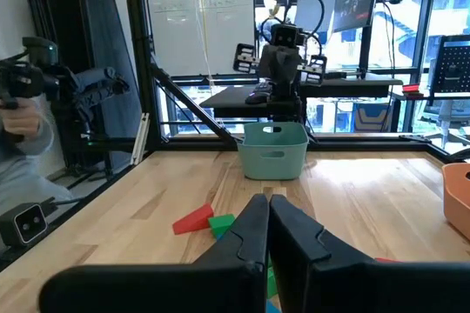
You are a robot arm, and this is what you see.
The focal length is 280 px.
In a left-right flipped copy of this image, is the green block near (218, 222) to the left or right of the gripper? -> Right.
Swiping the red block near (194, 223) away from the gripper: right or left, from the camera's view? -> Left.
